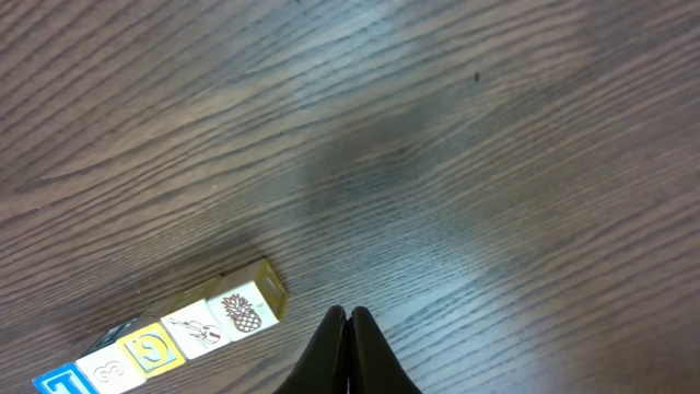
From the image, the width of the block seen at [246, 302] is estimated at 4.0 centimetres.
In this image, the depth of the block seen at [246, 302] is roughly 19.0 centimetres.
